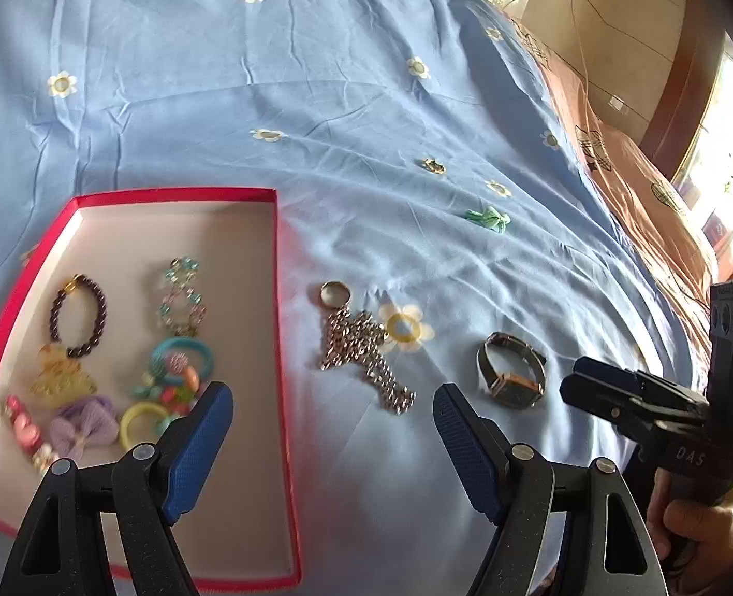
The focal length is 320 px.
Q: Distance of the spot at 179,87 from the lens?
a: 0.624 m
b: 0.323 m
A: b: 0.323 m
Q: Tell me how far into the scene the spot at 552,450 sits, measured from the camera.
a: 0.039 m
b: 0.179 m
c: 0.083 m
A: b: 0.179 m
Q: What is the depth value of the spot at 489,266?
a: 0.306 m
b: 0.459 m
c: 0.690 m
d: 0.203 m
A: a: 0.306 m
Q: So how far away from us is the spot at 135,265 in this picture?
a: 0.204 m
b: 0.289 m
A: a: 0.204 m
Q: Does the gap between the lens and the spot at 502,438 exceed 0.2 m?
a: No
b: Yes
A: a: No
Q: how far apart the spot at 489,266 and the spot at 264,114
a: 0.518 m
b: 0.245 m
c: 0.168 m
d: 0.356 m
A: d: 0.356 m
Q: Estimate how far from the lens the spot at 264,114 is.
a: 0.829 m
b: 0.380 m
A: b: 0.380 m
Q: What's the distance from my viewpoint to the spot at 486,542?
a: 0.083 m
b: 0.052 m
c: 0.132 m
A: c: 0.132 m
